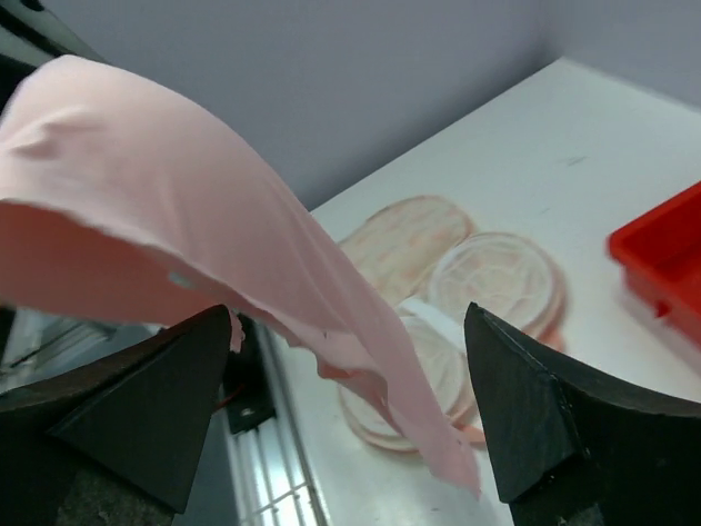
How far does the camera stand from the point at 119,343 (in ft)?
2.713

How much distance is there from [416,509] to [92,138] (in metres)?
0.453

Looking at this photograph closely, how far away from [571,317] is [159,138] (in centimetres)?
49.7

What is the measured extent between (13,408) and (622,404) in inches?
3.58

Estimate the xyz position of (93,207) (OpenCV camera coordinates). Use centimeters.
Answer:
(-6.5, -1.4, 11.2)

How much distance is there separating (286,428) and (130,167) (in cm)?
50.6

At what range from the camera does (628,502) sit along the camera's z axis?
61 mm

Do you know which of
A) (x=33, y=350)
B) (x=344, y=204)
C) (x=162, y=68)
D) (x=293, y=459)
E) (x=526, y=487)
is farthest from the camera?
(x=33, y=350)

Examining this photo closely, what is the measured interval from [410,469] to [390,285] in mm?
248

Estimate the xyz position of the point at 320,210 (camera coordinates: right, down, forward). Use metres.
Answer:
(-0.056, -0.099, 0.828)

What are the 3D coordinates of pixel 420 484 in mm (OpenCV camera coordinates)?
(74, 232, 456)

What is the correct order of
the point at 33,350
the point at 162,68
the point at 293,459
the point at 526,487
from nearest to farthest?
1. the point at 526,487
2. the point at 293,459
3. the point at 162,68
4. the point at 33,350

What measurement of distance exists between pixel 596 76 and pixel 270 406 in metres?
0.762

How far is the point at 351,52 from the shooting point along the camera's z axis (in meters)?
0.729

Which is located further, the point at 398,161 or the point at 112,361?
the point at 398,161

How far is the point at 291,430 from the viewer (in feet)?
1.830

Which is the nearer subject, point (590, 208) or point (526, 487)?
point (526, 487)

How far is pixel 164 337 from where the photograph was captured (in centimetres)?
11.1

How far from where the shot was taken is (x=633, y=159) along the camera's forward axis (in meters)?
0.601

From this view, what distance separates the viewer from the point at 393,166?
0.822 meters

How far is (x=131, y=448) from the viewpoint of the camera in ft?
0.290

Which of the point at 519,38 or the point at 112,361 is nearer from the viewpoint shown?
the point at 112,361

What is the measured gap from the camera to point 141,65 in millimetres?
637
